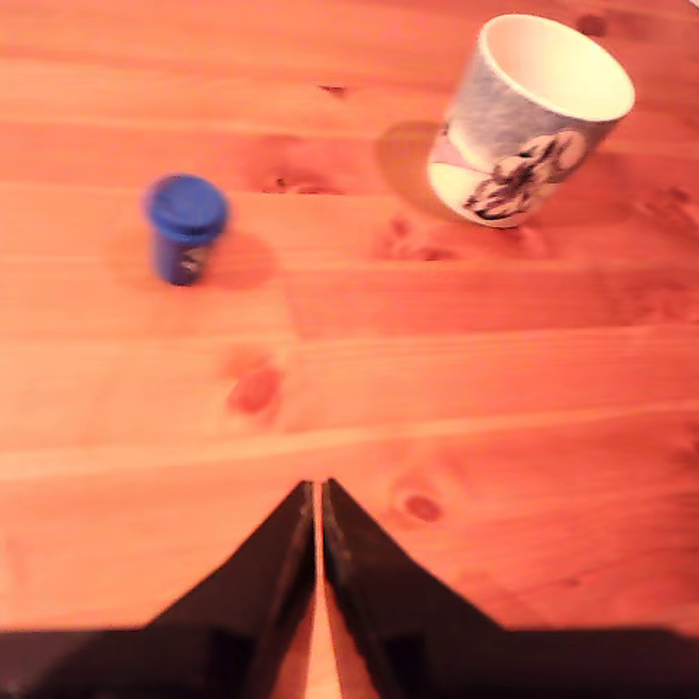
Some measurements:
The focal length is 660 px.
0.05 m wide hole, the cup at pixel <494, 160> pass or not no
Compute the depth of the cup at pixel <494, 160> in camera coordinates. 33.9 cm, roughly.
